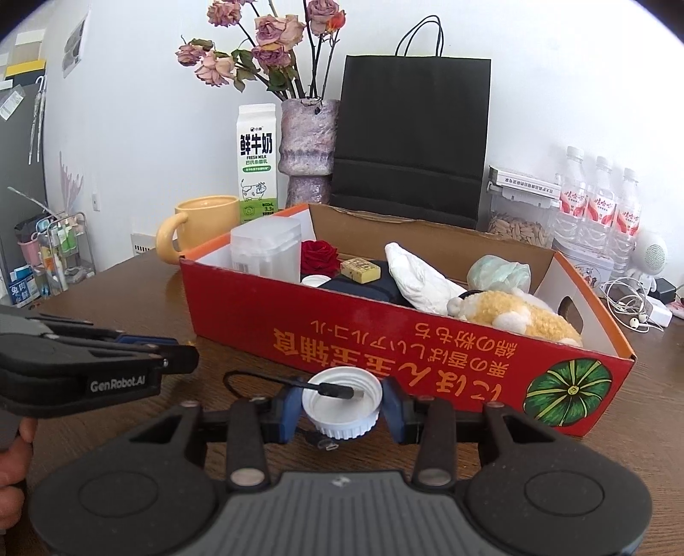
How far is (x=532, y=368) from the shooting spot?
154mm

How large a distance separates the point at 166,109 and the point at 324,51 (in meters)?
0.585

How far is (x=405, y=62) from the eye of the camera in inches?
15.51

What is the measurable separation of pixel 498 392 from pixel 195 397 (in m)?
0.193

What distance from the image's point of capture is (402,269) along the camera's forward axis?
0.266 m

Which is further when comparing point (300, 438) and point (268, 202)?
point (268, 202)

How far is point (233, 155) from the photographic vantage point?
28.38 inches

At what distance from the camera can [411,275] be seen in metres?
0.259

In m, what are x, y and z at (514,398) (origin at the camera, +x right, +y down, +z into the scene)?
(0.104, 0.055, 0.168)

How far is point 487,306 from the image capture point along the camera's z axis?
188 millimetres

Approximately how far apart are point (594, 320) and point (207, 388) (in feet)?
0.977

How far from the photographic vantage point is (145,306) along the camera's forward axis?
0.293 m

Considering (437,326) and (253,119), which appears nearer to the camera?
(437,326)

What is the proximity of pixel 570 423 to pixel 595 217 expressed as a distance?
1.445ft

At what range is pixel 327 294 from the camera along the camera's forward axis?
0.181m

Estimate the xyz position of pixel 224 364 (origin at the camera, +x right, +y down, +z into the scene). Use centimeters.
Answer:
(-8.9, 4.2, 22.4)

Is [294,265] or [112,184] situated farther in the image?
[112,184]

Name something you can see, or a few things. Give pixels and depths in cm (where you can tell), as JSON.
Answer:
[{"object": "white bottle cap", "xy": [342, 404], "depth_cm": 13.8}, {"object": "thin black cable", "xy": [299, 383]}, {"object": "red cardboard box", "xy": [299, 329], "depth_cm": 20.3}, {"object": "plush toy", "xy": [517, 317], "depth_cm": 17.7}]
